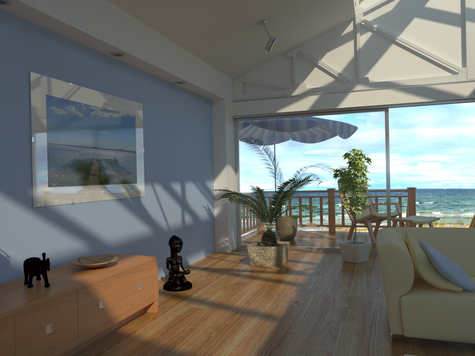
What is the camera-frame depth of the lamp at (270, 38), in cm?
477.1
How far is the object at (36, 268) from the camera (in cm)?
247.9
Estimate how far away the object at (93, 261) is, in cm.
299.8
